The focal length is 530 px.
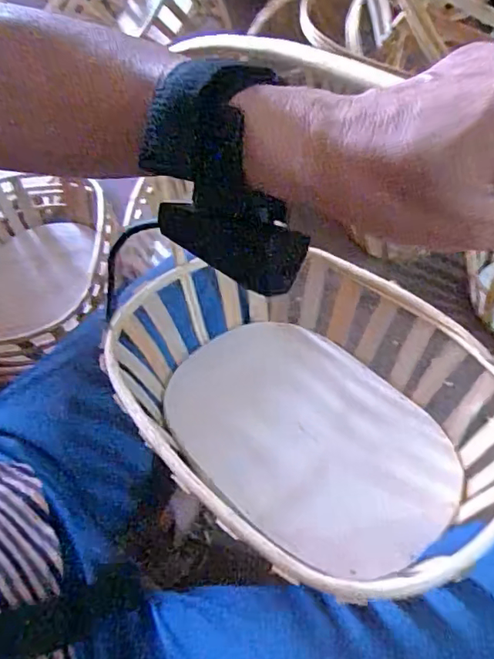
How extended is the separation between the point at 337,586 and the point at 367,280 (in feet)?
1.072

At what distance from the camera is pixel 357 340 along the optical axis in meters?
0.613

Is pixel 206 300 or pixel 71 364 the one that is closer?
pixel 71 364

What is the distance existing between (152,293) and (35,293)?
0.556m

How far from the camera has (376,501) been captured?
0.490 meters

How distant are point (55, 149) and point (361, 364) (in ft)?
1.397

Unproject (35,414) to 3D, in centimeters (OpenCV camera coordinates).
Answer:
(-19.9, 8.0, 52.6)

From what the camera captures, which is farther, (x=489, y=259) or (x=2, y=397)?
(x=489, y=259)

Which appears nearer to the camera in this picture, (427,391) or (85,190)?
(427,391)

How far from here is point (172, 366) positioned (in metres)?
0.607

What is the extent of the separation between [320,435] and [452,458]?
0.134 meters

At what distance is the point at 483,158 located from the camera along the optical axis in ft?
0.530

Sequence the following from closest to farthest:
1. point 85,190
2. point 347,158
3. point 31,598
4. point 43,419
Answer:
1. point 347,158
2. point 31,598
3. point 43,419
4. point 85,190

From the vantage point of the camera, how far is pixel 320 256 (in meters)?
0.591

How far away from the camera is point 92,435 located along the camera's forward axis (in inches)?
20.53

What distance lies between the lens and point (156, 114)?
0.692 feet

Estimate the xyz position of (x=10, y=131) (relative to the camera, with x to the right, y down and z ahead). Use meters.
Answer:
(-0.113, -0.096, 0.265)

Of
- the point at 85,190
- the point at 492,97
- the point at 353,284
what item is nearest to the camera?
the point at 492,97

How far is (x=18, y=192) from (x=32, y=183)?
41 millimetres

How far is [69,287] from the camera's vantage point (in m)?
1.037

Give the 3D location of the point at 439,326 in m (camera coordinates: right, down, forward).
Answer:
(0.194, -0.004, 0.515)

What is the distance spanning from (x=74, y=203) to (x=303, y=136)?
1.007m

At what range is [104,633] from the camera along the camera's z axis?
40.7cm
